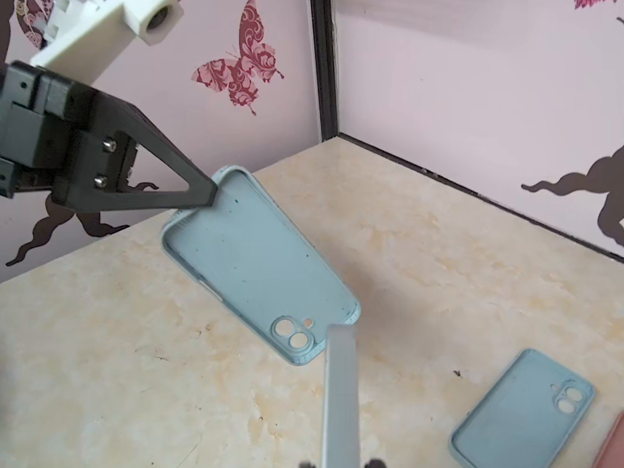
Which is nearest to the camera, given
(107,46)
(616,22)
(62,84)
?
(62,84)

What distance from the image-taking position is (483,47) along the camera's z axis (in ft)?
1.963

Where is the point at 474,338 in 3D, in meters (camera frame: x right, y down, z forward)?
(0.186, 0.111, 0.432)

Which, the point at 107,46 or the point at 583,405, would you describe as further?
the point at 583,405

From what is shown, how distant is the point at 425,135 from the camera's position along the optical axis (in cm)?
74.3

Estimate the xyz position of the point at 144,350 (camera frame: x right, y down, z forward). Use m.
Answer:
(-0.195, 0.129, 0.478)

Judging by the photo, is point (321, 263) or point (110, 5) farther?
point (321, 263)

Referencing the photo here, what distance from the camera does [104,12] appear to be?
239mm

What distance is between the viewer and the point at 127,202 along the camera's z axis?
0.839ft

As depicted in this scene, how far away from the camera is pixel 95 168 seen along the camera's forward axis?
0.249 metres

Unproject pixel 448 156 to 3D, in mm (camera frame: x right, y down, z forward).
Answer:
(252, -131, 720)

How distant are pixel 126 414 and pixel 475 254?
46.3 centimetres

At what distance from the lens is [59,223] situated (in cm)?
70.3

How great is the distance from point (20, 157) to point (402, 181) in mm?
595

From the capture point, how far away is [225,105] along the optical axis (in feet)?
2.614

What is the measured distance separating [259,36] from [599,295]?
2.274ft

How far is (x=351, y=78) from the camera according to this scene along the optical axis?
0.849m

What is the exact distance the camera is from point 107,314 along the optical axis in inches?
21.13

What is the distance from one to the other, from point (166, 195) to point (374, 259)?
1.168 ft

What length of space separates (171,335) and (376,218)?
1.128 feet

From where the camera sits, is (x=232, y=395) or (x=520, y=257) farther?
(x=520, y=257)

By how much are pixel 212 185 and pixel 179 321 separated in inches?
11.73

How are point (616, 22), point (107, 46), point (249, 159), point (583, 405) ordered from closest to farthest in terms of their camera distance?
point (107, 46) < point (583, 405) < point (616, 22) < point (249, 159)
